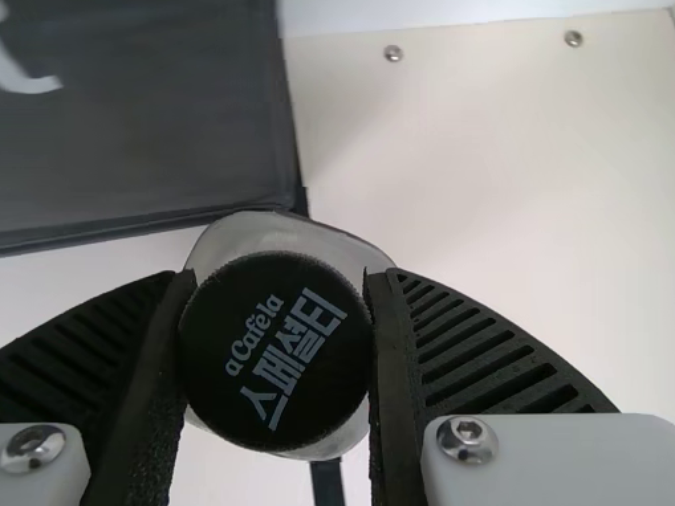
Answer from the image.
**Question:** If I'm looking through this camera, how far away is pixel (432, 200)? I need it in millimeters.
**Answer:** 362

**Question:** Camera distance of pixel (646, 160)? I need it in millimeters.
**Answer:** 384

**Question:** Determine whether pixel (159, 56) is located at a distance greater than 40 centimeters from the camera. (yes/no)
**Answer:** No

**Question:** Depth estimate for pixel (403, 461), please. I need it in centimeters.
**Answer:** 6.7

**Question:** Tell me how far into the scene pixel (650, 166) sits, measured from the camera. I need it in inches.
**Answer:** 15.1

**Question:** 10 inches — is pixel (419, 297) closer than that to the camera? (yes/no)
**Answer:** Yes

